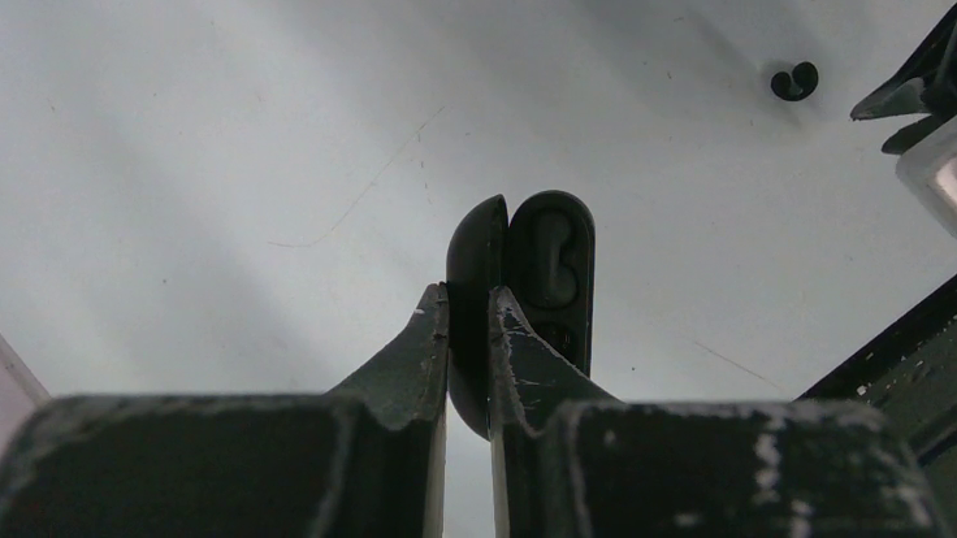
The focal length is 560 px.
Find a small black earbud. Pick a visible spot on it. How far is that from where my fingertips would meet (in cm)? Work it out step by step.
Where the fingertips would meet: at (473, 298), depth ≈ 14.9 cm
Small black earbud: at (795, 83), depth ≈ 36.3 cm
Forward = object depth − fingertip depth = 36.3 − 14.9 = 21.4 cm
Right of the fingertips ≈ 20.8 cm
Down from the fingertips ≈ -11.3 cm
Total distance = √(forward² + right² + down²) = √(21.4² + 20.8² + (-11.3)²) = 31.9 cm
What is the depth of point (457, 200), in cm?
39.9
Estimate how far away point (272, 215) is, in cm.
41.9
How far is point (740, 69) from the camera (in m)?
0.369
